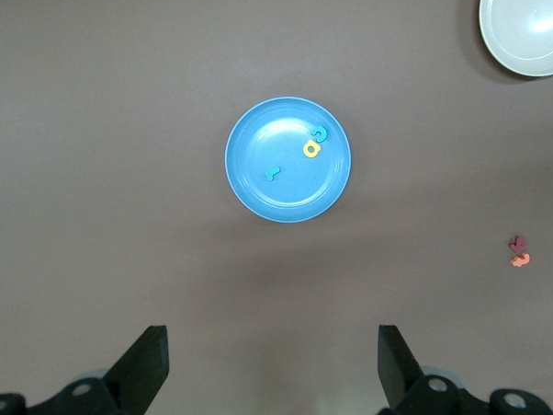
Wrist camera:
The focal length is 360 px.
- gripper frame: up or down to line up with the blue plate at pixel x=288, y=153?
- Up
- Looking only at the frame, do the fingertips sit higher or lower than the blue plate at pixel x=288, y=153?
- Lower
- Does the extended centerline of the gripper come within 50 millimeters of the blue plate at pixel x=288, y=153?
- No
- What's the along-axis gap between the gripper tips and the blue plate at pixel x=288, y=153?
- 41.9 centimeters
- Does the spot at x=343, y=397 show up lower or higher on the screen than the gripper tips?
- Lower
